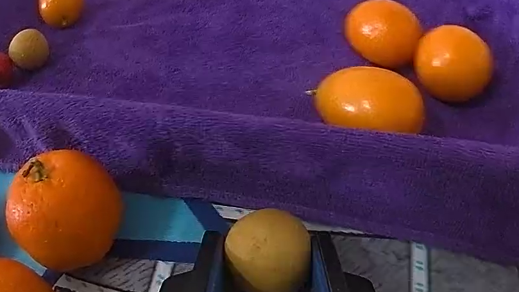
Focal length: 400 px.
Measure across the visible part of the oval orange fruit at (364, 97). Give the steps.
Real span ~ 4.1 cm
Edge pixels: (313, 92), (424, 104)
Apparent span = sqrt((424 - 313)**2 + (104 - 92)**2) = 112 px
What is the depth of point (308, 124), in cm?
11.4
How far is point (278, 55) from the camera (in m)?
0.189
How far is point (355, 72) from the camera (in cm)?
14.0
